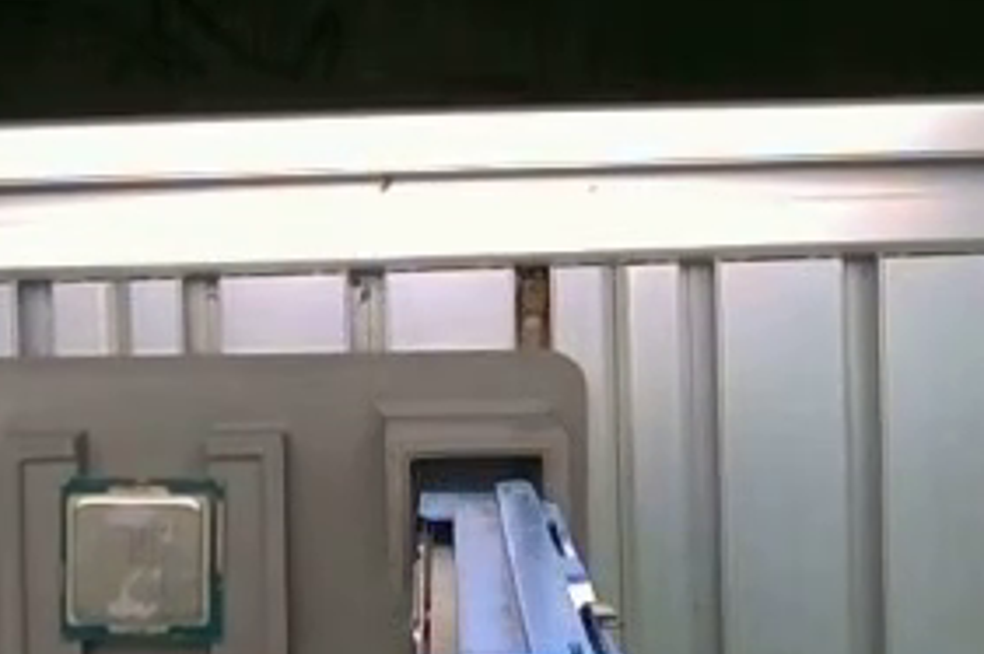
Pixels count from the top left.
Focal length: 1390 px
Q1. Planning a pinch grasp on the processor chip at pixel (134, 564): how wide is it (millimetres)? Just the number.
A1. 35

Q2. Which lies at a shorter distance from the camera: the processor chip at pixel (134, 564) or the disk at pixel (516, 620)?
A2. disk

